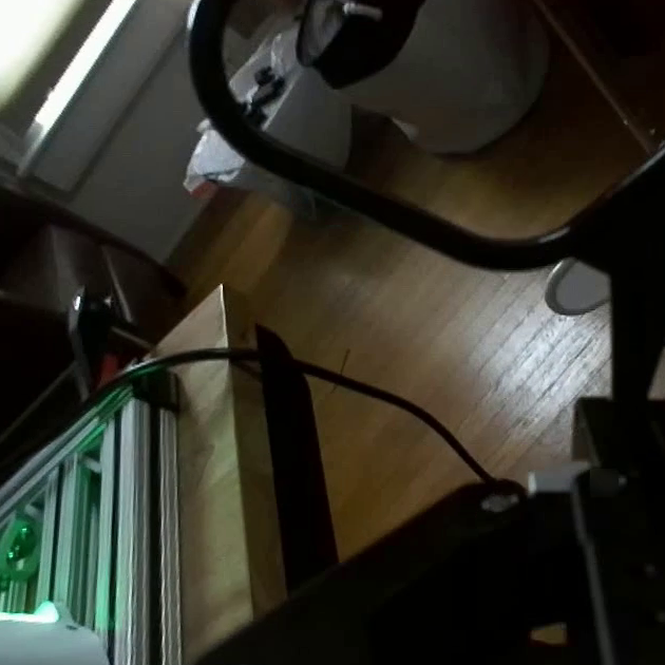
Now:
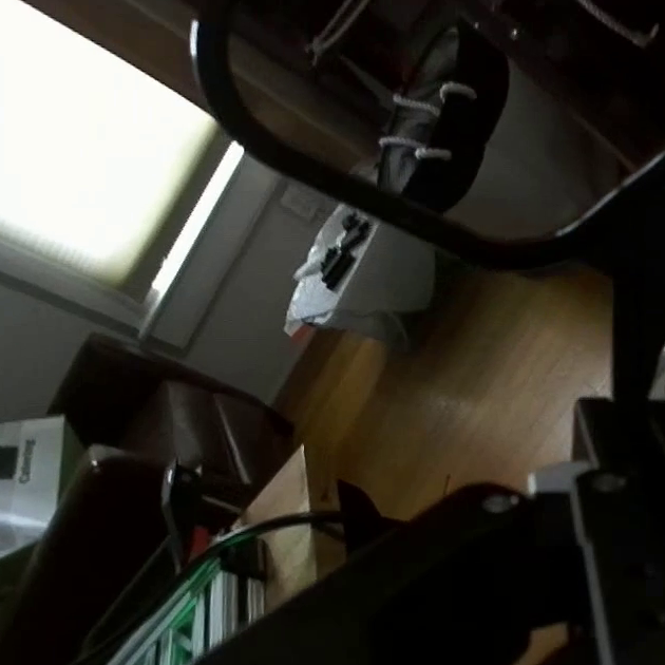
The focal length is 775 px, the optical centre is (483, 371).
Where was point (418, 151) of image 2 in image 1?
[346, 6]
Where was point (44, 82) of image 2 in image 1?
out of view
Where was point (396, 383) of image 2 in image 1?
[300, 253]
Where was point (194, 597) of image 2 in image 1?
[103, 423]
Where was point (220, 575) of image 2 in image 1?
[131, 403]
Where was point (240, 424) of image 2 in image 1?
[129, 279]
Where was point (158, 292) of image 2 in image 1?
[42, 127]
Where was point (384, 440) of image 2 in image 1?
[284, 310]
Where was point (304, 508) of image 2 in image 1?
[222, 344]
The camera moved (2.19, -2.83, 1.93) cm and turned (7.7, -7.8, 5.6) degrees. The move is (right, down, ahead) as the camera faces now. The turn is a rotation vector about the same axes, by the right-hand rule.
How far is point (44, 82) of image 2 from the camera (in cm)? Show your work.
Match in image 1: out of view, so can't triangulate
Depth by eye ≈ 208.2 cm
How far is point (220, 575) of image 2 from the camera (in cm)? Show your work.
Match in image 1: (131, 403)
Lens distortion: small
Without the rotation = (131, 403) rotated by (-7.7, 7.8, -5.6) degrees = (256, 533)
Parallax in y = 533 - 575 = -42 px
Pixels from centre = 533 - 371 = 162 px
Depth = (focal length · move down - pixels from centre · move ahead) / parallax = (775 · (-2.83) - 162 · 1.93) / (-42) = (-2193.25 - 312.66) / (-42) = -2505.91 / (-42) = 59.7 cm
